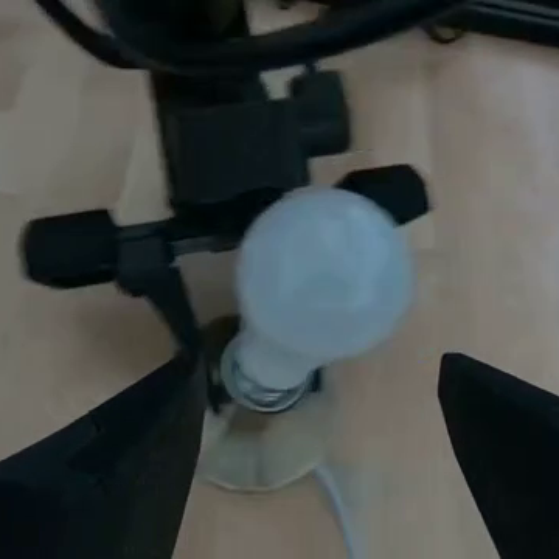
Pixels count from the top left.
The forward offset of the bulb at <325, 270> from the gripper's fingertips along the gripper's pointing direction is 5.8 centimeters.
